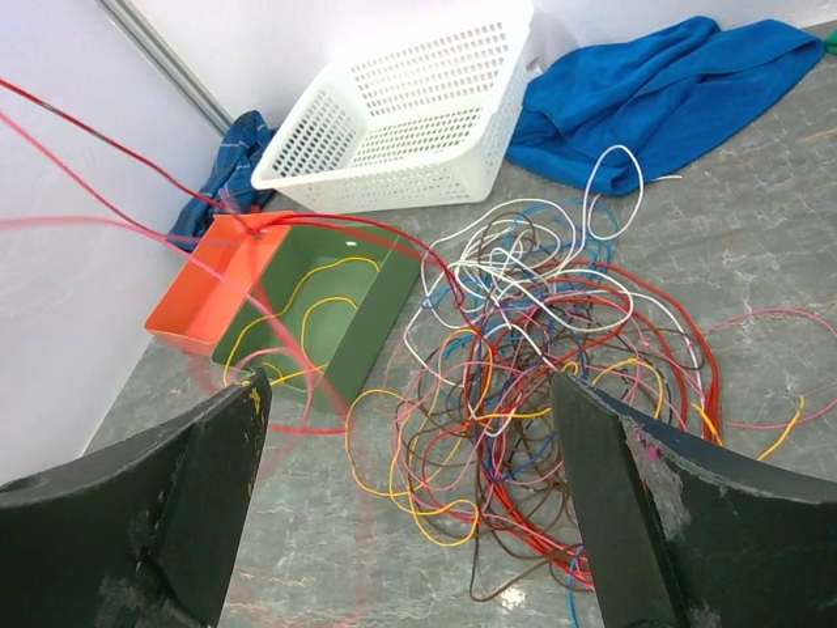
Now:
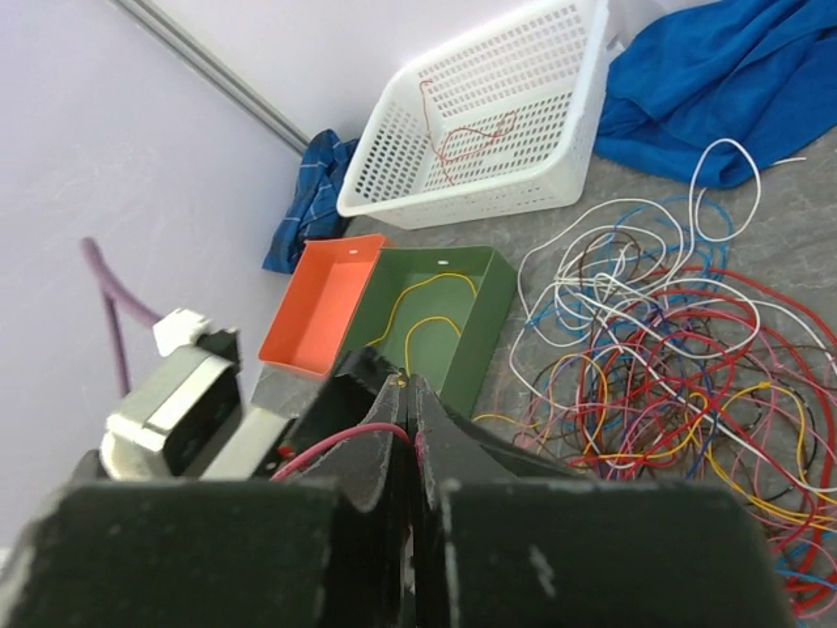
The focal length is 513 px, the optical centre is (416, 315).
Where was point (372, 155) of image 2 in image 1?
[294, 136]
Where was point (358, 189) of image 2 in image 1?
[276, 166]
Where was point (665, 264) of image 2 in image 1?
[557, 258]
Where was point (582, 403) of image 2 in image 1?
[469, 380]
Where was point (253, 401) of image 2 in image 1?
[131, 378]
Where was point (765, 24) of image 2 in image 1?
[658, 64]
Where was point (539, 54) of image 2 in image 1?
[466, 65]
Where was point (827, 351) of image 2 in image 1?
[686, 336]
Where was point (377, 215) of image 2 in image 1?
[294, 194]
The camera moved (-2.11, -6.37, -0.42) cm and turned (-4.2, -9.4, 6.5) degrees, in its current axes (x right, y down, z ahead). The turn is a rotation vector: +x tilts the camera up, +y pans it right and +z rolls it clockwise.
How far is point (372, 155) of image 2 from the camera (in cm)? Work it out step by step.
In image 1: (294, 136)
Lens distortion: small
Corrected for the turn = (294, 136) rotated by (4.2, 9.4, -6.5) degrees = (357, 109)
Parallax in y = 109 - 155 = -46 px
Pixels from centre = 109 - 315 = -206 px
Depth = (focal length * move down - pixels from centre * move ahead) / parallax = (513 * (-6.37) - (-206) * (-0.42)) / (-46) = (-3267.81 - 86.52) / (-46) = -3354.33 / (-46) = 72.9 cm
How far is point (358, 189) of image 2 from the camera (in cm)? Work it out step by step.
In image 1: (276, 166)
Lens distortion: small
Corrected for the turn = (276, 166) rotated by (4.2, 9.4, -6.5) degrees = (343, 142)
Parallax in y = 142 - 189 = -47 px
Pixels from centre = 142 - 315 = -173 px
Depth = (focal length * move down - pixels from centre * move ahead) / parallax = (513 * (-6.37) - (-173) * (-0.42)) / (-47) = (-3267.81 - 72.66) / (-47) = -3340.47 / (-47) = 71.1 cm
